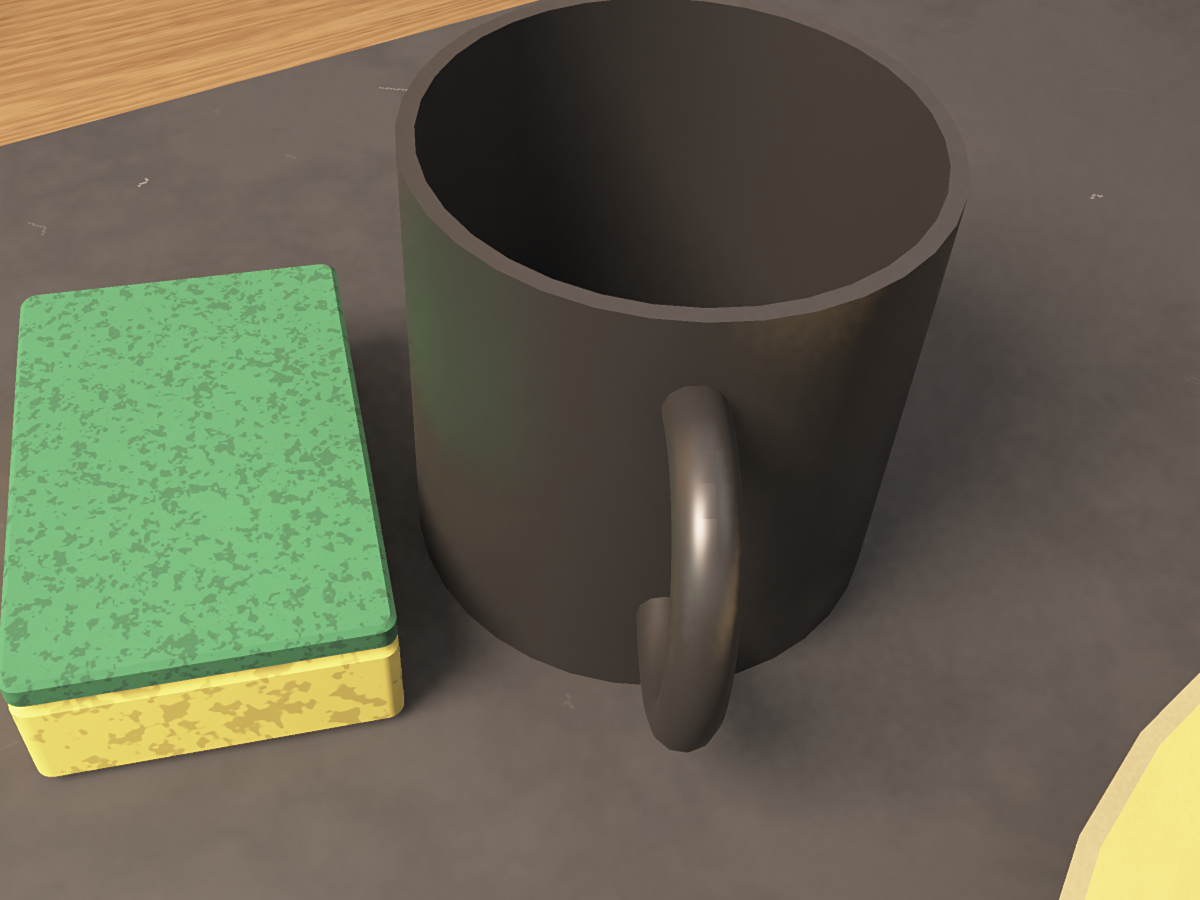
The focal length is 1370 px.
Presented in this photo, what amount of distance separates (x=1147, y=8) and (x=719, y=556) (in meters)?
0.34

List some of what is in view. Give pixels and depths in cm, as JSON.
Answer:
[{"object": "mug", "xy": [592, 385], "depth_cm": 19.8}]

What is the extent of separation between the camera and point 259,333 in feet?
0.88

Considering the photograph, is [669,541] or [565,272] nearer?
[669,541]

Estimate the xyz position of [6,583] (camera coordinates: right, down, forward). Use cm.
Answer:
(-9.7, 2.2, 22.5)

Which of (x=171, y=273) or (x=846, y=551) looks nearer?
(x=846, y=551)

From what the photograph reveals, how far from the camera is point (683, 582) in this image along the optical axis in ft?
0.60

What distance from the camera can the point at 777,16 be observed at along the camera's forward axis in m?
0.24

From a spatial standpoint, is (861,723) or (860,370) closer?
(860,370)

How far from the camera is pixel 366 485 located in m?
0.24

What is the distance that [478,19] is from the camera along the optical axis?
16.13 inches

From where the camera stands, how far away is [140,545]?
231mm

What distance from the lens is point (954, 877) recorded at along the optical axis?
0.749 ft

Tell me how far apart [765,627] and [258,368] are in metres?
0.11

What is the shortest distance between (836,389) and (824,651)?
0.235ft

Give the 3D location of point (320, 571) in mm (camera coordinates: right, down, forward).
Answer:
(-47, 20, 230)

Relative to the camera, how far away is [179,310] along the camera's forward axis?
272 mm

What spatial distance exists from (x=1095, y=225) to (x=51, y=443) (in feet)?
0.85
